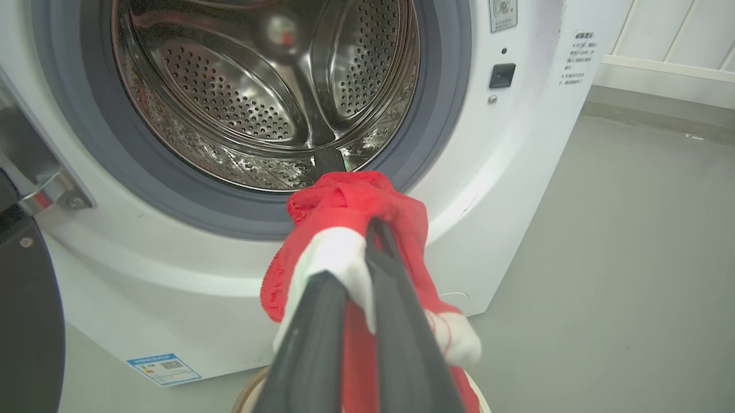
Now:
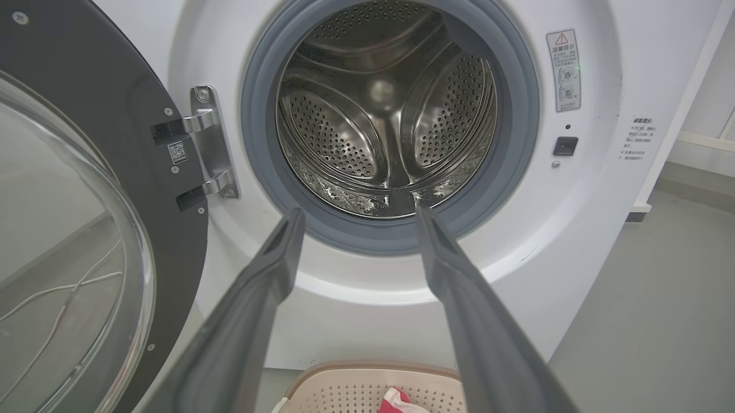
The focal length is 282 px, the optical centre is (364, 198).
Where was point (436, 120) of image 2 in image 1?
[353, 61]
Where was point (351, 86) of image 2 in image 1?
[241, 27]
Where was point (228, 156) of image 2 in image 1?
[52, 151]
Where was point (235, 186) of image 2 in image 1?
[80, 192]
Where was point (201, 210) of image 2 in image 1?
[26, 241]
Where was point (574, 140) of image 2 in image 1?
[511, 67]
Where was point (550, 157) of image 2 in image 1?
[487, 91]
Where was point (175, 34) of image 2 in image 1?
out of view
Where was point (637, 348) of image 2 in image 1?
[565, 261]
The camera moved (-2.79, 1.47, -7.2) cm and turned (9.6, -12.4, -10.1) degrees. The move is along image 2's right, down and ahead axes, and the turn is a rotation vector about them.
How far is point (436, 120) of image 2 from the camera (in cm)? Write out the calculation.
In image 1: (353, 61)
Lens distortion: small
Without the rotation = (353, 61) rotated by (-9.6, 12.4, 10.1) degrees = (433, 118)
Shift in x = 433 - 436 = -3 px, too small to triangulate
Depth: about 70.6 cm
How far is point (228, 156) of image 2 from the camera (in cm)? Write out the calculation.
In image 1: (52, 151)
Lens distortion: too large to triangulate
Depth: about 34.7 cm
